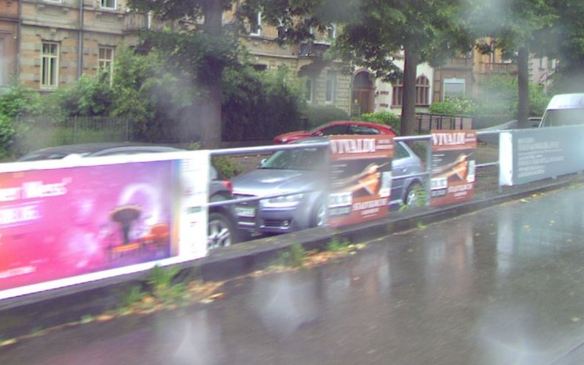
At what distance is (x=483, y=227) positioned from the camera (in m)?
8.23

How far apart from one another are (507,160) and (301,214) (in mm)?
2767

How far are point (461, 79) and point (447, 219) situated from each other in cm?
5073

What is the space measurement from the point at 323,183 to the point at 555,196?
5359mm

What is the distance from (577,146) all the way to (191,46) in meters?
8.58

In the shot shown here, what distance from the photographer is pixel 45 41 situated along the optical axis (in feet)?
91.8

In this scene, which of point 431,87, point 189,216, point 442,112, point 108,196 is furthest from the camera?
point 431,87

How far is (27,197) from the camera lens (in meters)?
4.17

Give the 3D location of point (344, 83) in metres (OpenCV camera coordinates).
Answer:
(3.24, -6.18, 46.19)

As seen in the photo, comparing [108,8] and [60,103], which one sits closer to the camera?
[60,103]

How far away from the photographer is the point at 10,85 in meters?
26.4

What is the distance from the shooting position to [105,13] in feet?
98.3

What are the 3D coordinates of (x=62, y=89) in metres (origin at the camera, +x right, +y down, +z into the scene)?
(-8.07, -3.09, 23.60)

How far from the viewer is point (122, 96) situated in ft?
76.5

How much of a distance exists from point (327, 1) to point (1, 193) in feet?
39.7

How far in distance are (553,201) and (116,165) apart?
22.1 ft

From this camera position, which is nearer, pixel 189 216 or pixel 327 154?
pixel 327 154

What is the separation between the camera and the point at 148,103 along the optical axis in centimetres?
2319

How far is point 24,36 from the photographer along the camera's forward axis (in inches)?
1055

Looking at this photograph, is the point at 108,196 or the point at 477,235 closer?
the point at 108,196

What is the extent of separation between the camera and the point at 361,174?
7.11 m

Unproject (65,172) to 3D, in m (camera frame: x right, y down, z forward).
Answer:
(-1.45, -0.05, 4.37)

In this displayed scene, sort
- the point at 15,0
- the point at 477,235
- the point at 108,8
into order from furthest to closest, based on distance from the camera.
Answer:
the point at 108,8 → the point at 15,0 → the point at 477,235
